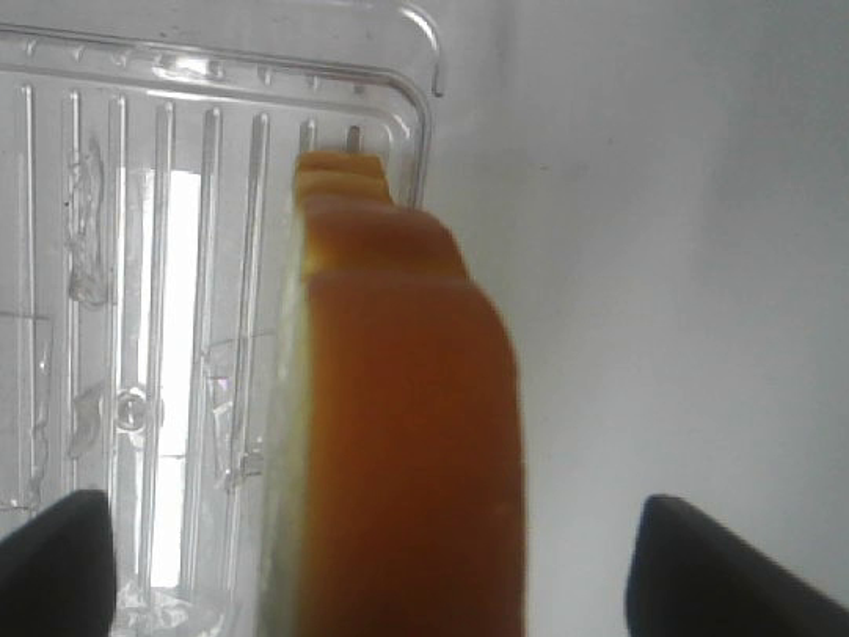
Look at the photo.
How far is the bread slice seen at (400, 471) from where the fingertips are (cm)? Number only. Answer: 6.0
